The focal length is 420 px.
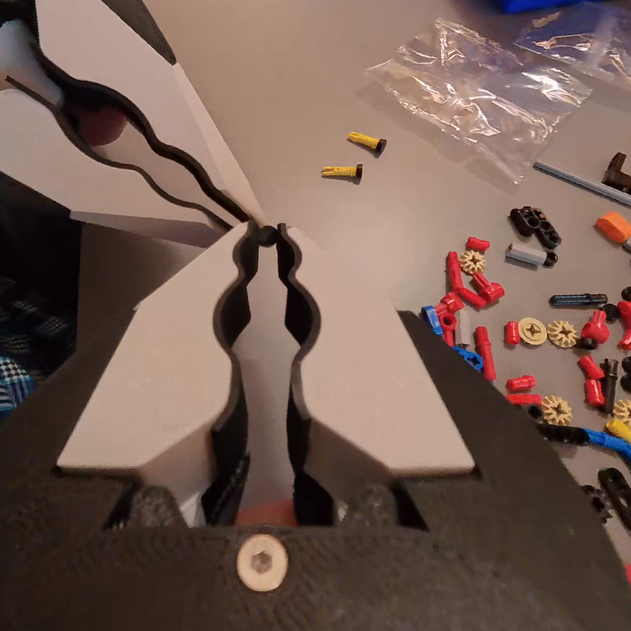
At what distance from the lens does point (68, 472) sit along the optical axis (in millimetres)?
62

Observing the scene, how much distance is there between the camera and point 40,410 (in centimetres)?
6.9

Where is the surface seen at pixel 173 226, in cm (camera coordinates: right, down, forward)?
(-5.0, -3.1, 13.8)

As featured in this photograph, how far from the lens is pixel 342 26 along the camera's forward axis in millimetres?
279

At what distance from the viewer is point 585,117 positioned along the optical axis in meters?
0.265

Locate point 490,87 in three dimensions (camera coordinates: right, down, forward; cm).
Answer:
(10.6, -14.3, 26.3)

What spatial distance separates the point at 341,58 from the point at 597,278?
19.8cm

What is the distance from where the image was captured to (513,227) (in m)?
0.234

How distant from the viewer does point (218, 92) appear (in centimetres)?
24.9

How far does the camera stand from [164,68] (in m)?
0.124

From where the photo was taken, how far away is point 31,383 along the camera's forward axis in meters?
0.166

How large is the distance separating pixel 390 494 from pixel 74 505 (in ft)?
0.144

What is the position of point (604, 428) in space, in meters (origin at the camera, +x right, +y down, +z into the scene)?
(0.119, 0.045, 0.202)

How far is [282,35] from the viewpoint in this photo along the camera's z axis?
0.272 metres

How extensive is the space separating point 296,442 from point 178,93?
0.114 metres

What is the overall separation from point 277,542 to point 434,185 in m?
0.221
